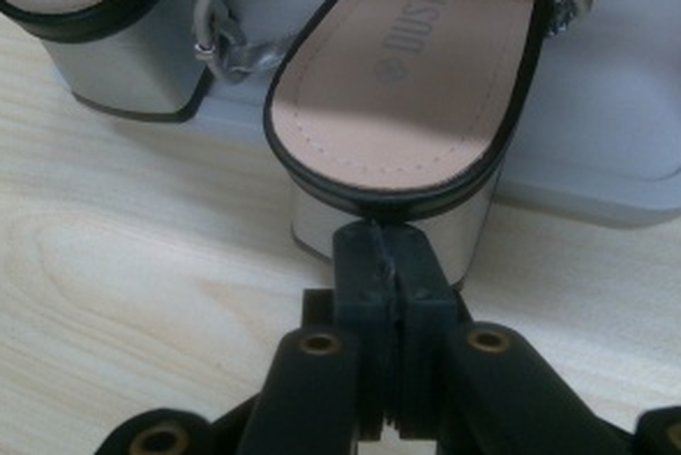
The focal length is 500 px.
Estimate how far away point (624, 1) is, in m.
0.164
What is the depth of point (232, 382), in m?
0.157
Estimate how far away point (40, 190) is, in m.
0.192
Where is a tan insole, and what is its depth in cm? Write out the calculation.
Position in the image: (395, 81)
Edge pixels: (305, 41), (510, 99)
Apparent size = sqrt((510 - 305)**2 + (99 - 41)**2) = 213 px
Actual size ~ 4.4 cm
Distance from the camera = focal length * actual size / apparent size = 500 * 4.4 / 213 = 10.3 cm
